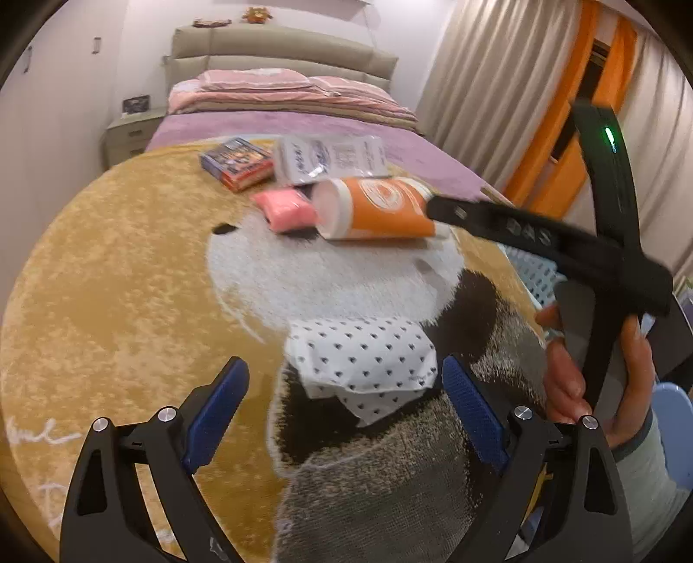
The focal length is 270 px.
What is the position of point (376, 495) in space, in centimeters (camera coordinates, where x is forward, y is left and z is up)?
(11.1, -1.6, -11.3)

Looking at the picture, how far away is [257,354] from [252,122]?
124.6 cm

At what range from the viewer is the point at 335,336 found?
139 mm

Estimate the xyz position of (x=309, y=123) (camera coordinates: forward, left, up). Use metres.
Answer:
(1.181, 0.190, 0.846)

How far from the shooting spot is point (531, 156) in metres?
1.443

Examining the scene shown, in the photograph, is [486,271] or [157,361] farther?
[486,271]

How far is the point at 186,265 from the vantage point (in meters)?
0.177

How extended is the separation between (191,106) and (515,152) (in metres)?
2.169

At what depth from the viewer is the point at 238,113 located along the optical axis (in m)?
1.094

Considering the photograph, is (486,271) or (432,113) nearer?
(486,271)

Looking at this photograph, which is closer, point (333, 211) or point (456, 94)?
point (333, 211)

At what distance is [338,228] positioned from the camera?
0.210 m

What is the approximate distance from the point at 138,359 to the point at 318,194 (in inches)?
7.59

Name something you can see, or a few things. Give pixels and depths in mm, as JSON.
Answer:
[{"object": "round yellow panda rug", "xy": [130, 282], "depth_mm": 152}, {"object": "orange-and-white paper cup", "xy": [375, 210], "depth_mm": 212}]

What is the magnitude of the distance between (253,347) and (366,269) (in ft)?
0.370

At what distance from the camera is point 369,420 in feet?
0.460

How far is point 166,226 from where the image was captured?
0.196m

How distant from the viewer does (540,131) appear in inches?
51.56
